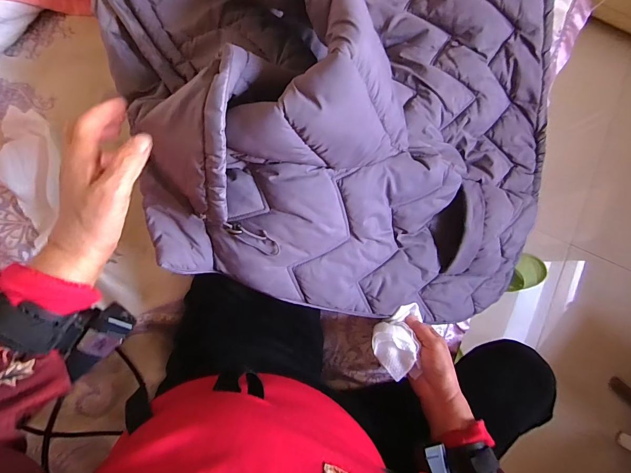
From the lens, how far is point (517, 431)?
0.554 m

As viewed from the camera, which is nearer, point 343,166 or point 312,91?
point 312,91

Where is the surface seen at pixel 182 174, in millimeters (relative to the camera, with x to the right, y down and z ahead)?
(-126, -59, 330)

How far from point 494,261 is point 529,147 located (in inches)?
7.81

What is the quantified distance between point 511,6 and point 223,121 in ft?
1.620

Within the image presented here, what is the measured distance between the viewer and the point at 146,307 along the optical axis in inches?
19.70

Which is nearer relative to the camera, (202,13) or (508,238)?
(202,13)

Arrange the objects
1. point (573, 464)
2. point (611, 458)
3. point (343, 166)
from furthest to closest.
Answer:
point (573, 464) > point (611, 458) > point (343, 166)

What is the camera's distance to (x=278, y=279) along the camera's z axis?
0.401 metres

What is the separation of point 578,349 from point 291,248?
1292mm

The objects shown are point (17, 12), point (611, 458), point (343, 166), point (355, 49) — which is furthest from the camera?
point (611, 458)

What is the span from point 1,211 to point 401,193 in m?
0.551

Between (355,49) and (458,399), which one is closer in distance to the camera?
(355,49)

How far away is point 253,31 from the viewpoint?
43.0 cm

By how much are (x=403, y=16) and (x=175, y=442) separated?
0.588 m

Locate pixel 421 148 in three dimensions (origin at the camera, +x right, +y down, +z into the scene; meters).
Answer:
(0.134, -0.111, 0.439)

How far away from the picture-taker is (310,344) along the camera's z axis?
47.7 cm

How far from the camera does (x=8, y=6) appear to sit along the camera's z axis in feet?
1.542

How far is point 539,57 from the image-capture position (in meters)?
0.546

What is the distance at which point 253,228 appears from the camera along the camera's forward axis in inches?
14.34

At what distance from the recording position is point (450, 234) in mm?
537

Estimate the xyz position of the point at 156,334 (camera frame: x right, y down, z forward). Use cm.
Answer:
(-22.7, 14.0, 49.7)

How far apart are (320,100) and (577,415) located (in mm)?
1481
